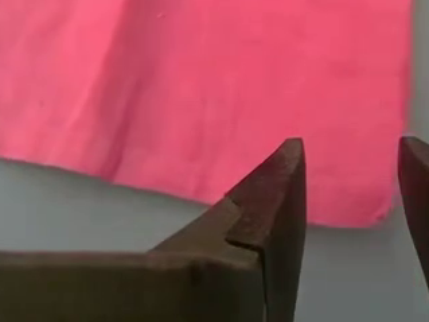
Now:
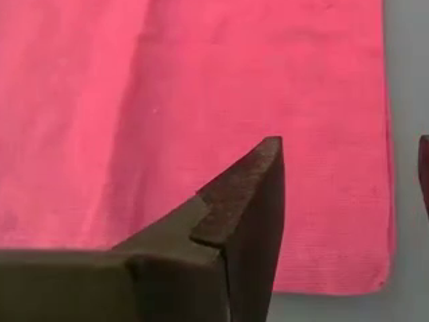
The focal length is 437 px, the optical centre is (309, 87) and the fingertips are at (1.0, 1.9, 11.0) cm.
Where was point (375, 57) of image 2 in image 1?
out of view
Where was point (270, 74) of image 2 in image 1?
out of view
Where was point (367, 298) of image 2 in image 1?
[364, 229]
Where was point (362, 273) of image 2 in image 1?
[361, 207]
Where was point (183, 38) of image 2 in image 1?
out of view
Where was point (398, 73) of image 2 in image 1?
[425, 12]
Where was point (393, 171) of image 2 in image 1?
[406, 108]
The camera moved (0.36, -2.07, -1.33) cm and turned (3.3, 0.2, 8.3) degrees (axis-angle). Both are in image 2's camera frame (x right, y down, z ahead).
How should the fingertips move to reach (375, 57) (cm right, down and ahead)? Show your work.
Match in image 1: out of view, so can't triangulate
Estimated depth: about 20.1 cm
Right of the camera = (x - centre x) * depth / focal length = (375 - 309) * 20.1 / 437 = 3.0 cm
Down from the camera = (y - centre y) * depth / focal length = (57 - 87) * 20.1 / 437 = -1.4 cm
From the fingertips = (right, down, depth) - fingertips = (3.0, -1.4, 20.1) - (1.0, 1.9, 11.0) = (2.0, -3.3, 9.1) cm
If I closed now, would that point be between the fingertips? no
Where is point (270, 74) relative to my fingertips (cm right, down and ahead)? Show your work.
Match in image 1: out of view, so can't triangulate
Estimated depth: about 19.9 cm
Right of the camera = (x - centre x) * depth / focal length = (270 - 309) * 19.9 / 437 = -1.8 cm
Down from the camera = (y - centre y) * depth / focal length = (74 - 87) * 19.9 / 437 = -0.6 cm
From the fingertips = (right, down, depth) - fingertips = (-1.8, -0.6, 19.9) - (1.0, 1.9, 11.0) = (-2.8, -2.5, 8.9) cm
If I closed now, would that point be between the fingertips? no
